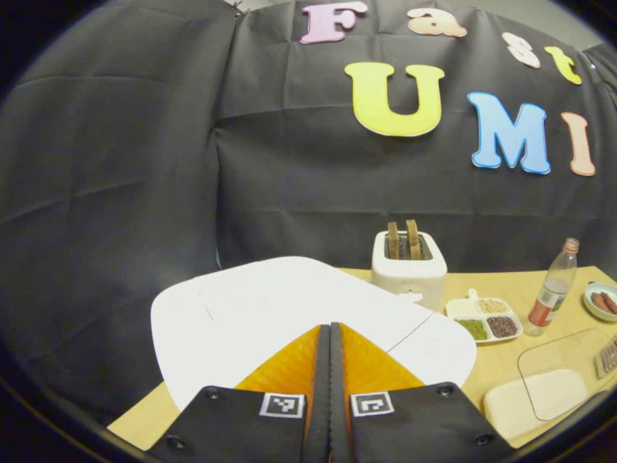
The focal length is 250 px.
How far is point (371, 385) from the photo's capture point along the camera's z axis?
8.1cm

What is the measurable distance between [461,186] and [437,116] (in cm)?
28.3

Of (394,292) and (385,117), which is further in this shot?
(385,117)

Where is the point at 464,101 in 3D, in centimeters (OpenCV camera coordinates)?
(52.5, -50.3, 57.6)

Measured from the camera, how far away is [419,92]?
613mm

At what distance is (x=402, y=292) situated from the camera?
0.385m

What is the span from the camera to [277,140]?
2.683 ft

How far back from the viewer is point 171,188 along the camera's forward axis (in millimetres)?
759

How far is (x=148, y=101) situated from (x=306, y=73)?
0.603 metres

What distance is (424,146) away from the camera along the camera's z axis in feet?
2.196

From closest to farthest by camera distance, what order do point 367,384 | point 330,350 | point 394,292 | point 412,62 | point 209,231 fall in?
point 367,384
point 330,350
point 394,292
point 412,62
point 209,231

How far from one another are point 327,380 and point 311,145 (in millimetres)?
808

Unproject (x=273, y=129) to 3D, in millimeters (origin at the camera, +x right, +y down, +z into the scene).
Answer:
(-136, -429, 816)

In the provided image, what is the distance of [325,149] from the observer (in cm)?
77.0

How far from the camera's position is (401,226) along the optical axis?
2.517ft

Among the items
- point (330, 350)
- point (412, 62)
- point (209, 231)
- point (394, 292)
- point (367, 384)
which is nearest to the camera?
point (367, 384)

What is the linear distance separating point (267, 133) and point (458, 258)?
2.906ft

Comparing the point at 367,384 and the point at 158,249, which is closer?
the point at 367,384

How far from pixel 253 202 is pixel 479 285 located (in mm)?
834

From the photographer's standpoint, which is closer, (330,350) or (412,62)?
(330,350)

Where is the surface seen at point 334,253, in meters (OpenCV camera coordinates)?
(0.092, 0.092, 0.862)

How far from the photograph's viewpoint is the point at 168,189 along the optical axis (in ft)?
2.451

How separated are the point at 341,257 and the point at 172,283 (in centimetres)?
65.3
